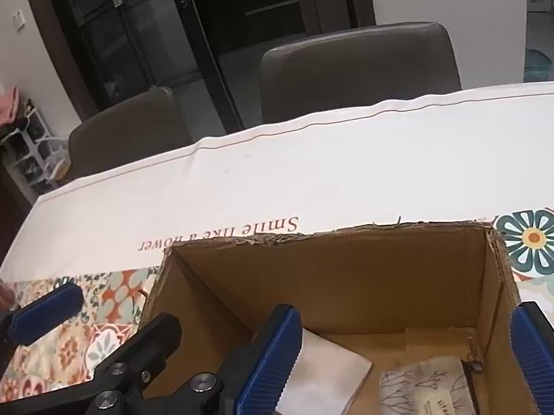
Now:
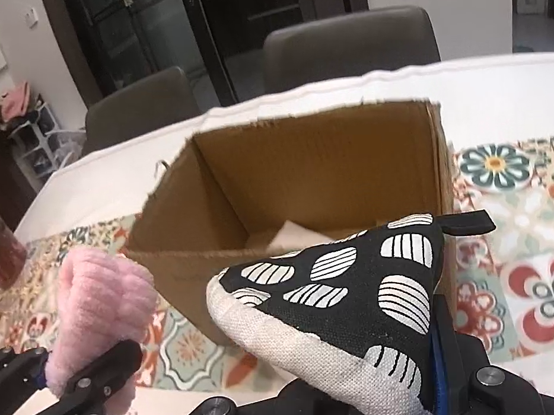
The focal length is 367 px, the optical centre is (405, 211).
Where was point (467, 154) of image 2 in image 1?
[502, 224]
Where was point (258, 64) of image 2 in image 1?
[256, 65]
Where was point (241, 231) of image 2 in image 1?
[241, 330]
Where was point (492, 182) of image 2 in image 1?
[532, 264]
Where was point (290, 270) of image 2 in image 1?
out of view
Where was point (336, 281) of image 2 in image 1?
out of view
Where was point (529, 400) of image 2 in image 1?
on the gripper
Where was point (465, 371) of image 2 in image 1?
on the gripper
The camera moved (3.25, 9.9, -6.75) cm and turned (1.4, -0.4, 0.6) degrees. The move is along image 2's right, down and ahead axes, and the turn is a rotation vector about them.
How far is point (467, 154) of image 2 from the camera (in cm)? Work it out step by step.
Match in image 1: (502, 224)
Lens distortion: small
Corrected for the turn = (502, 224) rotated by (-1.4, 0.4, -0.6) degrees = (505, 232)
Disparity in y = 232 - 154 = 78 px
Pixels from centre = 232 - 211 = 21 px
Depth = (focal length · move down - pixels from centre · move ahead) / disparity = (367 · 9.9 - 21 · (-6.75)) / 78 = (3633.3 - (-141.75)) / 78 = 3775.05 / 78 = 48.4 cm
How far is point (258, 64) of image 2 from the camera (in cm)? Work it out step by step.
Match in image 1: (256, 65)
Lens distortion: too large to triangulate
Estimated depth ≈ 289.9 cm
